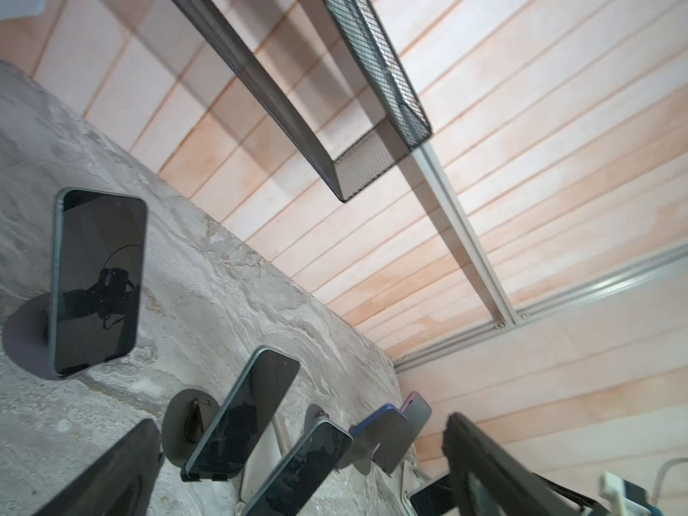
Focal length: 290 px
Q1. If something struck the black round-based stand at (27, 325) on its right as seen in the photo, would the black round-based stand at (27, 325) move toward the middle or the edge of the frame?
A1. the edge

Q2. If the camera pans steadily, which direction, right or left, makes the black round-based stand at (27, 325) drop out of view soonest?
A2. right

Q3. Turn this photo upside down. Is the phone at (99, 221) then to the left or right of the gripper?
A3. right

